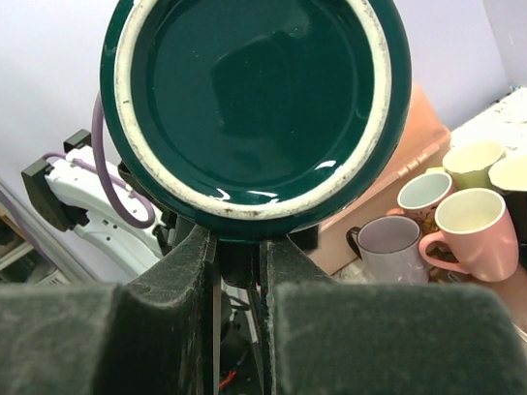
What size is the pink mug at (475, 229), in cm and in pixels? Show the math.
Physical span ≈ 11.5 cm
Opposite edges: (463, 272), (488, 190)
Apparent span = sqrt((488 - 463)^2 + (272 - 190)^2) = 86 px
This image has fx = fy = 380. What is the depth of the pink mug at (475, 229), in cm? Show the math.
Distance from the camera = focal length * physical span / apparent span = 380 * 11.5 / 86 = 50.8 cm
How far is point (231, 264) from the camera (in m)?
0.119
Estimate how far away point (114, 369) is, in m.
0.038
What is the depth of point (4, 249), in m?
2.113
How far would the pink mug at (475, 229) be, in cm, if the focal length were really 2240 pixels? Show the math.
Distance from the camera = focal length * physical span / apparent span = 2240 * 11.5 / 86 = 299.5 cm
